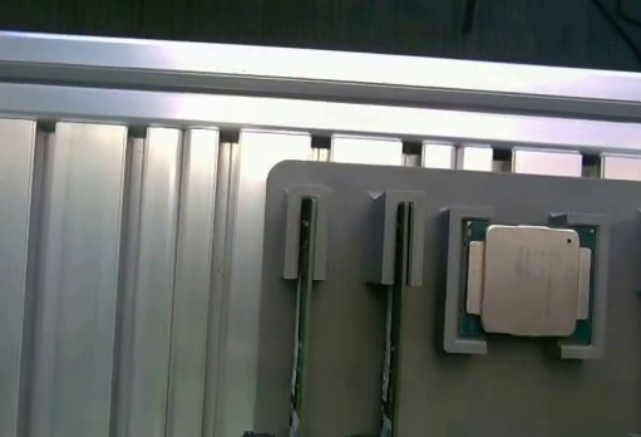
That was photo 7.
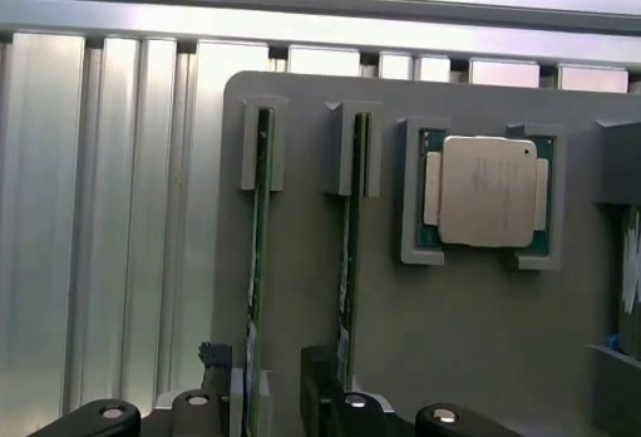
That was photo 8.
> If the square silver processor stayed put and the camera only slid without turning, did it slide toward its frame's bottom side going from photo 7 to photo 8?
Yes
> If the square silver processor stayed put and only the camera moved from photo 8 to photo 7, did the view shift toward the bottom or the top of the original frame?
The top
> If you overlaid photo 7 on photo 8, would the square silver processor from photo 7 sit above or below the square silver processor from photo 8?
Below
